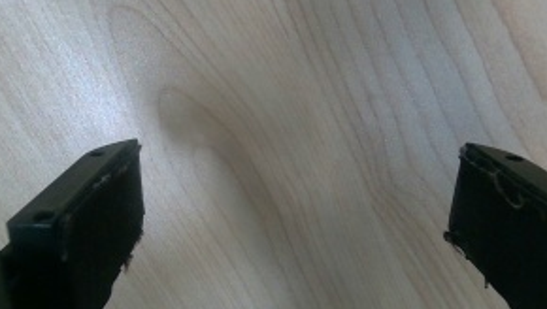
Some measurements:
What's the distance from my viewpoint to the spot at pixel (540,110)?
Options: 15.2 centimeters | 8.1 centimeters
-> 15.2 centimeters
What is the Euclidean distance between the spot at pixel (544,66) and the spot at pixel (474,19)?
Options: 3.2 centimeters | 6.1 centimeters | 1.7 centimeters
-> 3.2 centimeters
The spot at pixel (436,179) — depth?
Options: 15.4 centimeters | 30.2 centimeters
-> 15.4 centimeters
